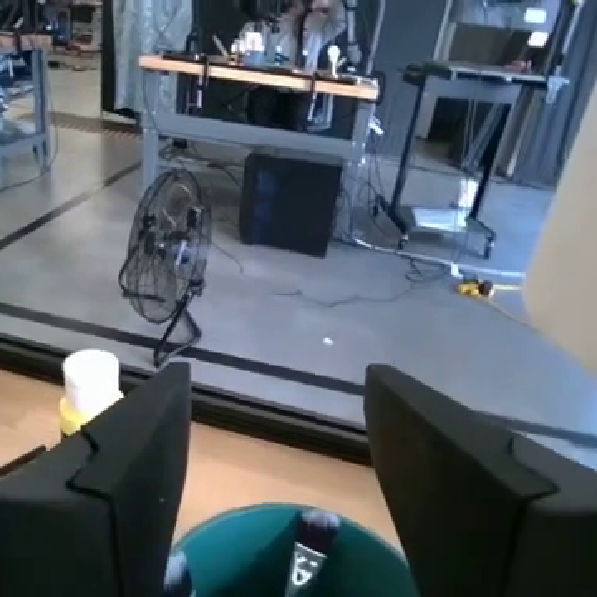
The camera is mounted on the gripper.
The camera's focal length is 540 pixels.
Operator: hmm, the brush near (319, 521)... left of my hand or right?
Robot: right
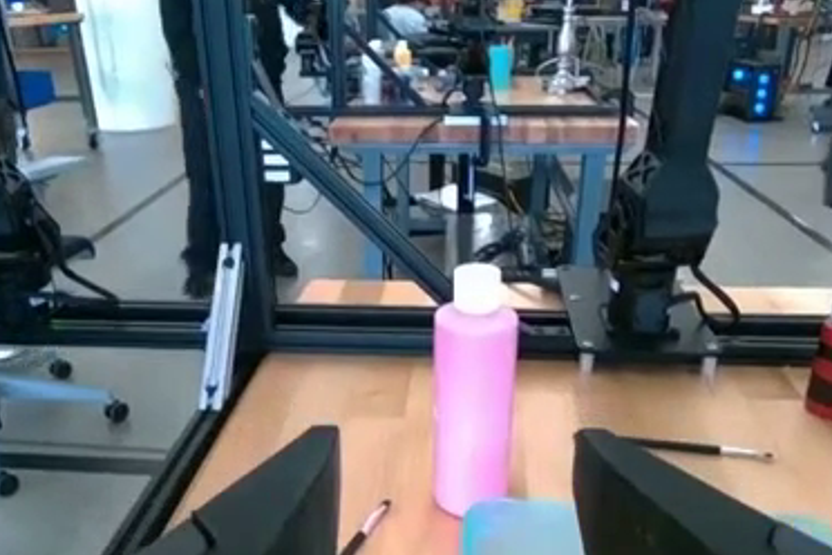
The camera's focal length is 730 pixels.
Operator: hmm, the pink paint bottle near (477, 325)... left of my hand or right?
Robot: right
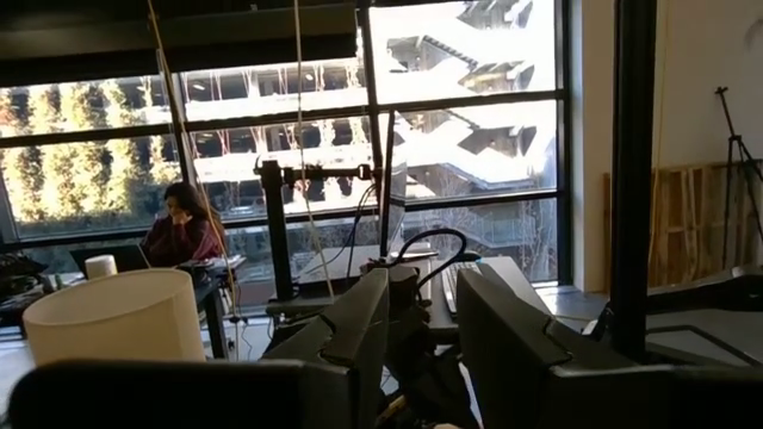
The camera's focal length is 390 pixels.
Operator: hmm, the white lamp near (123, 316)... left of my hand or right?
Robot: left
